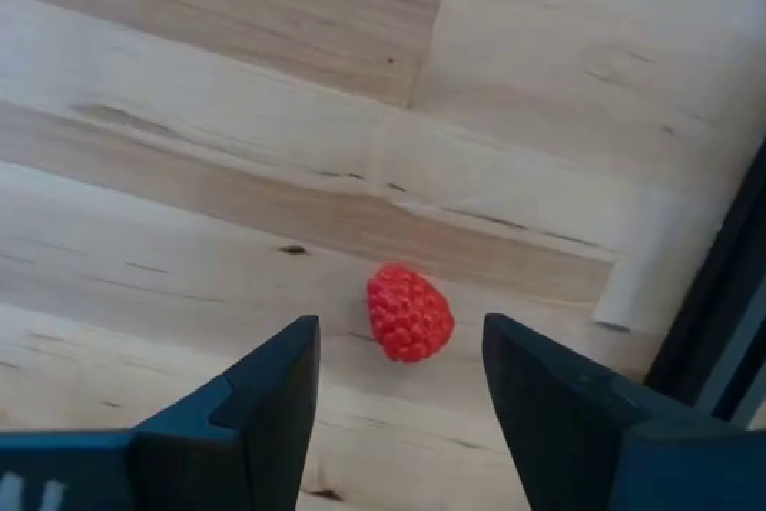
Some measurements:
how far is the hand from the dark frame rail near <742, 298> at the finger tips Answer: My estimate: 4.1 in.
